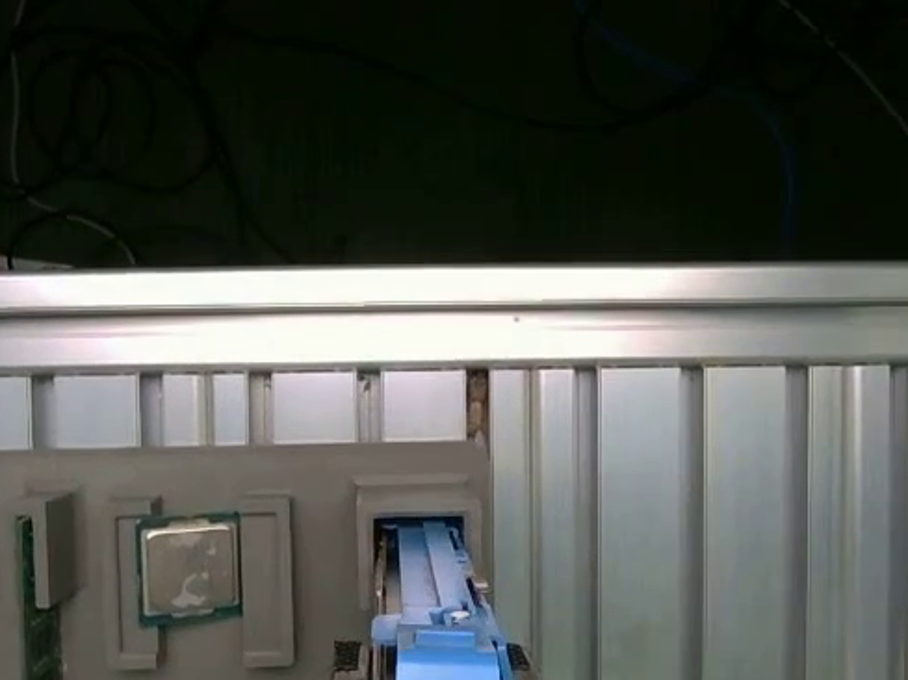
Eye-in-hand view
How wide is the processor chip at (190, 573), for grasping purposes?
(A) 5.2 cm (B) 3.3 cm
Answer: (B) 3.3 cm
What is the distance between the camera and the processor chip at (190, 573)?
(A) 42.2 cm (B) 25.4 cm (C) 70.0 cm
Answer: (B) 25.4 cm
